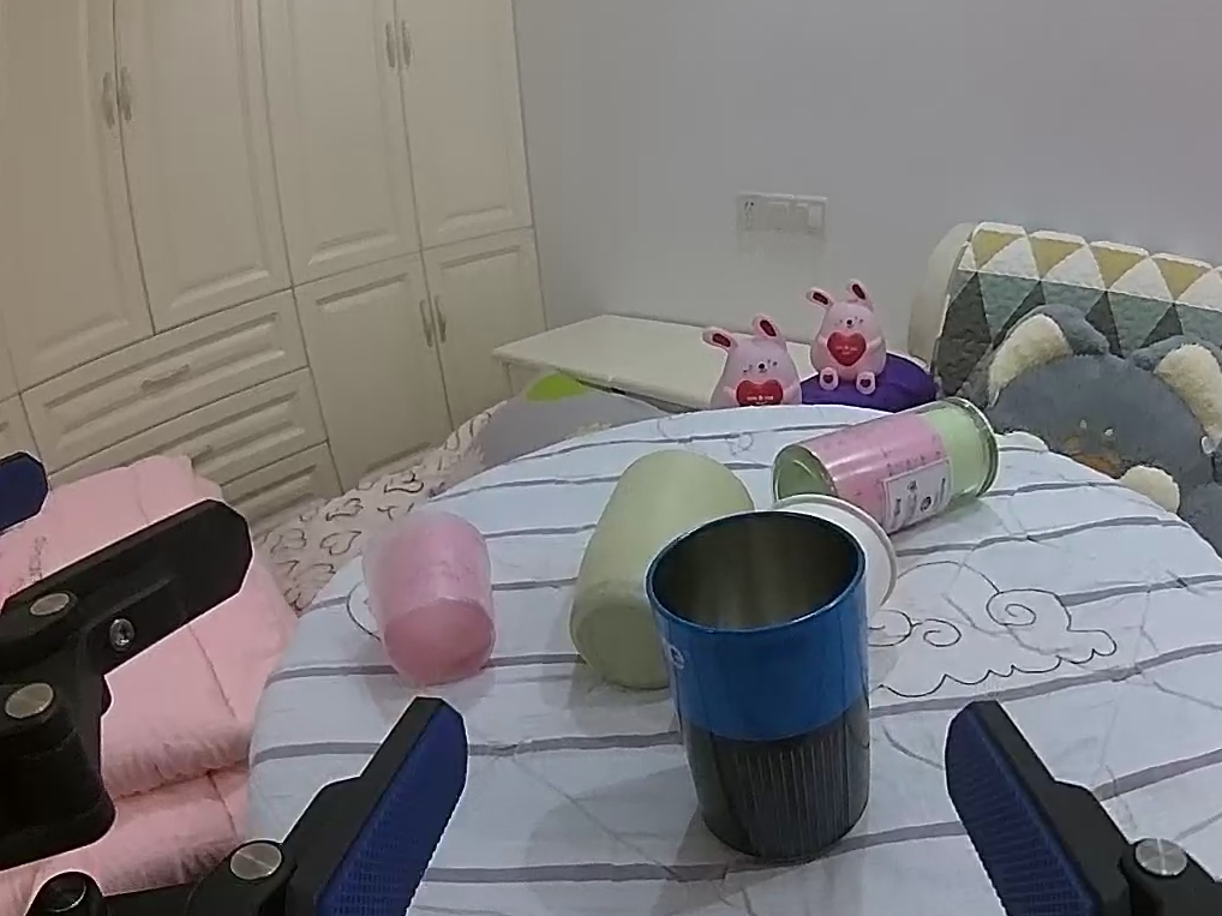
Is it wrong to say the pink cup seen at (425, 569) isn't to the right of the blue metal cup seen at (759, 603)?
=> no
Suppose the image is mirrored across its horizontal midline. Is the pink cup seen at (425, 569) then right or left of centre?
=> left
